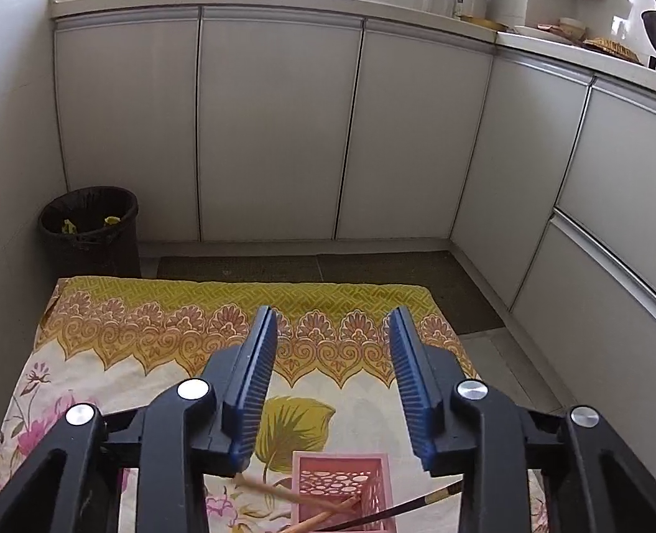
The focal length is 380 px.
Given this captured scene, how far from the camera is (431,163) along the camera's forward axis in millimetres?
1085

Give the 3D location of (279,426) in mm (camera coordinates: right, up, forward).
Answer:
(-55, -184, 409)

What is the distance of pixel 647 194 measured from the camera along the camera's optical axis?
20.37 inches

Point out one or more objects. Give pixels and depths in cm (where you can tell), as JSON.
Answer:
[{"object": "floral cloth", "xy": [162, 333], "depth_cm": 48.2}, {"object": "dark waste bin", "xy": [90, 230]}, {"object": "pink perforated holder", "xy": [339, 494], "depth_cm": 30.7}, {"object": "black chopstick", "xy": [398, 508], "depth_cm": 23.8}]

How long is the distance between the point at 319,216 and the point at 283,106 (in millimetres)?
346

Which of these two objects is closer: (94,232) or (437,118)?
(94,232)

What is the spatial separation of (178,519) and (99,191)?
1.02 metres

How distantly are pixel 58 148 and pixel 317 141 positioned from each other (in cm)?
72.3

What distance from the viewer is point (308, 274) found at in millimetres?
1151

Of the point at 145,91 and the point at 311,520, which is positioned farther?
the point at 145,91

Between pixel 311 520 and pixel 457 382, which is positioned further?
pixel 311 520

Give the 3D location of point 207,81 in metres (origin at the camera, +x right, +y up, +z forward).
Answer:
(-0.296, 0.441, 0.823)

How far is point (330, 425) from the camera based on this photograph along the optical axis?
1.377ft

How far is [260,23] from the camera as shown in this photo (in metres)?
0.76

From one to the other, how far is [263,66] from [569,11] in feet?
4.04

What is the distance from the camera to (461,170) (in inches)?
44.10

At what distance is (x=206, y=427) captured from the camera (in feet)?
0.25

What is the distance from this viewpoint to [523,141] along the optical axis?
2.823 feet
